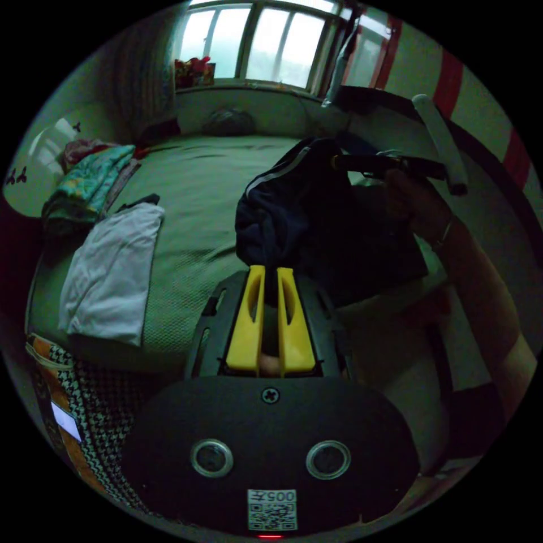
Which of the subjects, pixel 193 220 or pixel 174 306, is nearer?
pixel 174 306

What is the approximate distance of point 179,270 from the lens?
0.43m

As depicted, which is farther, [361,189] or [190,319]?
[361,189]

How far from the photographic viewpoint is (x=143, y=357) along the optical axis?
0.32 m

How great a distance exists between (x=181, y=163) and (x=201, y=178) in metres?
0.35

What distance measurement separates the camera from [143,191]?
0.60 m

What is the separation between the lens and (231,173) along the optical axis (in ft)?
2.39

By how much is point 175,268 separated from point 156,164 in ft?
3.29

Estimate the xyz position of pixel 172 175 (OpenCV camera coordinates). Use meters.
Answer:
(-0.587, -0.581, 0.693)

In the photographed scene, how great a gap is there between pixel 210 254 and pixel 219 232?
0.09 m

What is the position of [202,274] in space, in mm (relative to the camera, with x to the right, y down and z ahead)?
(-207, -3, 433)

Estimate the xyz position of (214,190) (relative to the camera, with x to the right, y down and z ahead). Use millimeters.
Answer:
(-268, -382, 626)

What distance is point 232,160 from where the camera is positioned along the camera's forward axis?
83.7cm

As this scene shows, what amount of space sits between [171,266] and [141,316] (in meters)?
0.17

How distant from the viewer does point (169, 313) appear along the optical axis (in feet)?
1.23

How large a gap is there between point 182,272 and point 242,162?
802 mm

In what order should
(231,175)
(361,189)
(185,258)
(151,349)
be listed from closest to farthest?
1. (151,349)
2. (185,258)
3. (361,189)
4. (231,175)

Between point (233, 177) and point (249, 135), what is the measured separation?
43.84 inches

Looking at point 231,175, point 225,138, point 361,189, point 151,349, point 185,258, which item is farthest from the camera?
point 225,138

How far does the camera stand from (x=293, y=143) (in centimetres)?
124.3

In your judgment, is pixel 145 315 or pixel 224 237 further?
pixel 224 237

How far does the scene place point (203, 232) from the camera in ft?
1.64

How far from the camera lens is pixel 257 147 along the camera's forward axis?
105.1 cm
